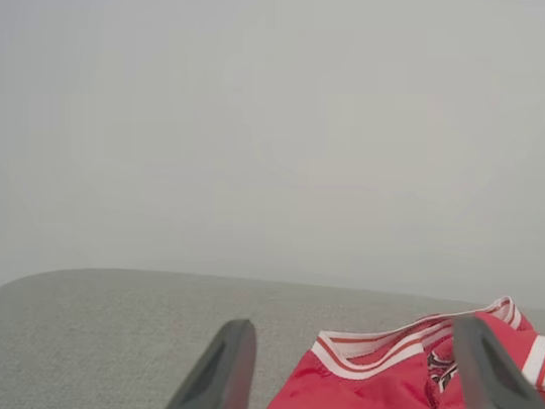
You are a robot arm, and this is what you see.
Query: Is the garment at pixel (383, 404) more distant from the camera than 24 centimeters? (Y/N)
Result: Y.
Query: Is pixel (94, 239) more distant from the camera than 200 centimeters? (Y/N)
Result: N.
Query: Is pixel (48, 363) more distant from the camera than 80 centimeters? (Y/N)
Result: N.
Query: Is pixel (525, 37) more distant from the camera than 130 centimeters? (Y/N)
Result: N.
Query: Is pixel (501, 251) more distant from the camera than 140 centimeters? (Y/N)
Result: N.
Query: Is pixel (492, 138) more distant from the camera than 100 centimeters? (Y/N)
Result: N.
